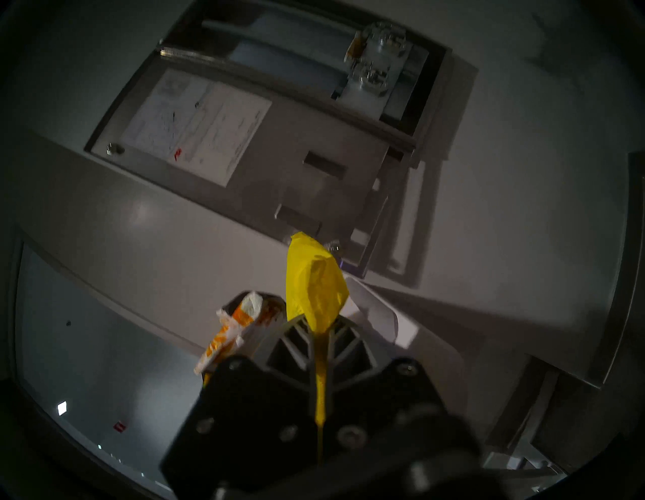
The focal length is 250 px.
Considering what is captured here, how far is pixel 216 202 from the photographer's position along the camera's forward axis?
1.503 feet

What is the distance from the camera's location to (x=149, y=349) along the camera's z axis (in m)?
2.16

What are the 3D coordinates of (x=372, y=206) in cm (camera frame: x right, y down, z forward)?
(10.4, -9.2, 50.0)

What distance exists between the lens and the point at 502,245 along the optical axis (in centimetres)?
55.6

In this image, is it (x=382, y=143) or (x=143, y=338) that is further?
(x=143, y=338)

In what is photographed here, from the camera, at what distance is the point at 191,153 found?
1.519 ft

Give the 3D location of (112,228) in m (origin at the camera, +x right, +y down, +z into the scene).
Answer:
(-0.764, -0.081, 0.790)

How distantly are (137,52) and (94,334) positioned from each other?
2.83 m

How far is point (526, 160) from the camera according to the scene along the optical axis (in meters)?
0.56

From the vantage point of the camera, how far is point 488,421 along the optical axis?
81.9cm

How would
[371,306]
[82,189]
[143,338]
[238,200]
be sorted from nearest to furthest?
[371,306] < [238,200] < [82,189] < [143,338]

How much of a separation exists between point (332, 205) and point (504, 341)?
0.55 metres

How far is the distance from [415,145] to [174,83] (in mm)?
549

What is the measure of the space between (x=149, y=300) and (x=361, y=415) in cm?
96.2

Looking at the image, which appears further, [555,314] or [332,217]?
[555,314]

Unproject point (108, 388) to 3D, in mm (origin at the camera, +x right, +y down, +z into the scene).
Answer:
(-2355, 1518, 2178)

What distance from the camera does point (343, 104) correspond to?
0.49 meters

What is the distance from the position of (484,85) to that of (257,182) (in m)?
0.64

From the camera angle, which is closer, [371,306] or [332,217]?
[371,306]

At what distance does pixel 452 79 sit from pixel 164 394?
3.20 meters

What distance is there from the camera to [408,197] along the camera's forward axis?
54.5 centimetres

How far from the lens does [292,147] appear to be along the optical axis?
0.48 meters

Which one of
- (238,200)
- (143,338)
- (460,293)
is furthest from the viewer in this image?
(143,338)
